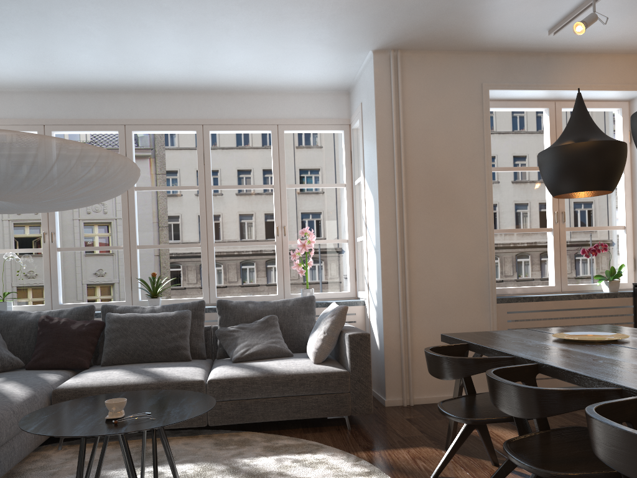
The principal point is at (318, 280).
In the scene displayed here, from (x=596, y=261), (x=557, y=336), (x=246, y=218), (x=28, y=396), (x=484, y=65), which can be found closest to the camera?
(x=557, y=336)

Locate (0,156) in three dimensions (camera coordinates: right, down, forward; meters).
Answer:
(-1.21, -0.47, 2.10)

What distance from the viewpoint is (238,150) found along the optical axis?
59.1 metres

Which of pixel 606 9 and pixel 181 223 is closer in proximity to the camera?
pixel 606 9

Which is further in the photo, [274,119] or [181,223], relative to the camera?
[181,223]

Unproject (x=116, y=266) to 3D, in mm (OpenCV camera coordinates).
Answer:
(-21482, -1457, 58541)

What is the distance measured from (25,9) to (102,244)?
194ft

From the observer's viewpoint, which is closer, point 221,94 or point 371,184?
point 371,184

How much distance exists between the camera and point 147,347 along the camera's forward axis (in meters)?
4.15

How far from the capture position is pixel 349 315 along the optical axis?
194 inches

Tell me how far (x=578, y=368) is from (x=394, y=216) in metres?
2.49

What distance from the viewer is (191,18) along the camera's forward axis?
365 cm

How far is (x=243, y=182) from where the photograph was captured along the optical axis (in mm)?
59161

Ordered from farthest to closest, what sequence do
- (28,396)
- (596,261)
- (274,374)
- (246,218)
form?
(246,218) → (596,261) → (274,374) → (28,396)

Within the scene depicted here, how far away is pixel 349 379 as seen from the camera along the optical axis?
3.71 meters

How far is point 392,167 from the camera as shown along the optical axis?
433 cm

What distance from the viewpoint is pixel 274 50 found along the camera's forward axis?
4.22m

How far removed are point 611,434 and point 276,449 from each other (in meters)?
2.32

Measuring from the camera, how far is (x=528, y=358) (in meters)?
2.27

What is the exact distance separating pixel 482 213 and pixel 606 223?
49719 mm

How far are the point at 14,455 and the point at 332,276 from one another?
55.0 metres

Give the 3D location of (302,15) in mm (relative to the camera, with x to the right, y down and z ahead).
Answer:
(-106, -1766, 3665)

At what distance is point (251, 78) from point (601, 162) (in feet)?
10.3
